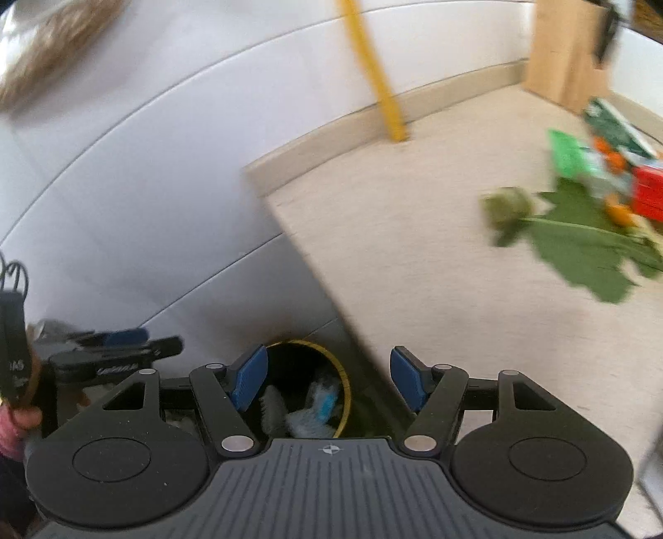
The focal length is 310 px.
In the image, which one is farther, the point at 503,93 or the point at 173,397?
the point at 503,93

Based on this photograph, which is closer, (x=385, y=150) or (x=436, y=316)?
(x=436, y=316)

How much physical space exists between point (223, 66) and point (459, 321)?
327mm

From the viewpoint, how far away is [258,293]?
0.477 metres

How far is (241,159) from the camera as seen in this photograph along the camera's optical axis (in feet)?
1.087

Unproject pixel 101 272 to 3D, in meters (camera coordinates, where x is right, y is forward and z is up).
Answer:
(-0.300, 0.321, 0.011)

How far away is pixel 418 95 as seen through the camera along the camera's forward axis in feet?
1.185

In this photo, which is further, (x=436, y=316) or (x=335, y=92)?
(x=335, y=92)

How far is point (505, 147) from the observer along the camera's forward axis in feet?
0.989

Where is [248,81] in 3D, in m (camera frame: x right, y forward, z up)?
(-0.089, 0.273, 0.216)

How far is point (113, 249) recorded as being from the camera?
314 millimetres

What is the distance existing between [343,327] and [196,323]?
0.304 metres

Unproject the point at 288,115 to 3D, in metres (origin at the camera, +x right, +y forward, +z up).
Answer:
(-0.051, 0.320, 0.194)

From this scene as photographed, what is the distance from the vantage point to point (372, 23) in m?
0.275

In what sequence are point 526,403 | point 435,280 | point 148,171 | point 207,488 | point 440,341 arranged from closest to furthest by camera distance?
point 207,488 < point 526,403 < point 440,341 < point 435,280 < point 148,171

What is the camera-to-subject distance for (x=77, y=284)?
0.308 meters

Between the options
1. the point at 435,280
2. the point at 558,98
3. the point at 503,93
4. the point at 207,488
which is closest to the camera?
the point at 207,488

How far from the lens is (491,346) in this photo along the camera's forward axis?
18.6 centimetres

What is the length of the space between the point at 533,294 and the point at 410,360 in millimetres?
149

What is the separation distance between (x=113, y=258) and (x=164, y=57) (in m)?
0.248

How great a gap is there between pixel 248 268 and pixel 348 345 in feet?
1.064

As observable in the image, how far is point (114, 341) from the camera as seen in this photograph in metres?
0.262

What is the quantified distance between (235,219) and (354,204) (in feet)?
0.540
